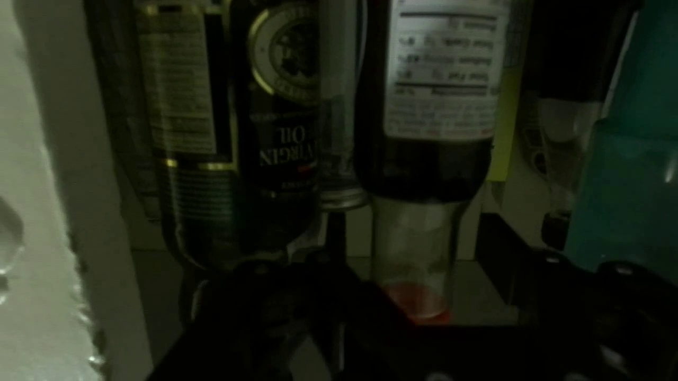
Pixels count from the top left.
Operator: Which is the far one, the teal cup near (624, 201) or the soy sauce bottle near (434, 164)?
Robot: teal cup
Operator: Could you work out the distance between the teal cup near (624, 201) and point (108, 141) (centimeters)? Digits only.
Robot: 18
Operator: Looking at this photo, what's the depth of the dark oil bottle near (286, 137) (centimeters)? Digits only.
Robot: 14
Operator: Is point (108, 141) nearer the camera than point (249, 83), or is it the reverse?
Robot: point (108, 141)
